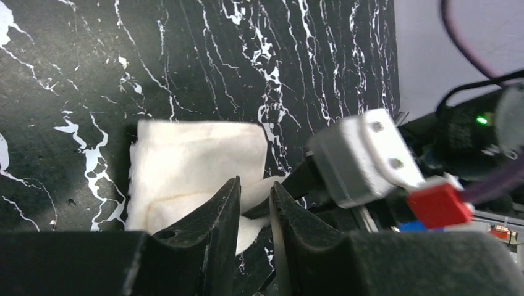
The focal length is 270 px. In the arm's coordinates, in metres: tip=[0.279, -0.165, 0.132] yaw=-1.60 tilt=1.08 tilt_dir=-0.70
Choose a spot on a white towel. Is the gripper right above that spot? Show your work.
White towel: at (190, 155)
Going straight down, the gripper lands at: (163, 165)
Offset right in the image ≈ 0.025 m
Offset up in the image ≈ 0.006 m
Image right, in the arm's axes = (cos(yaw), sin(yaw)) = (cos(-1.60), sin(-1.60)) = (-0.029, -1.000)
Image up, in the arm's axes = (-sin(yaw), cos(yaw)) = (1.000, -0.029)
Move = offset right * image right + offset up * image up = 0.025 * (-0.029, -1.000) + 0.006 * (1.000, -0.029) = (0.005, -0.025) m
Target = tip + move = (0.279, -0.165) + (0.005, -0.025) = (0.284, -0.190) m
Distance to move = sqrt(0.005^2 + (-0.025)^2) = 0.025 m
Lined up (within 0.02 m)? 0.025 >= 0.02, so no
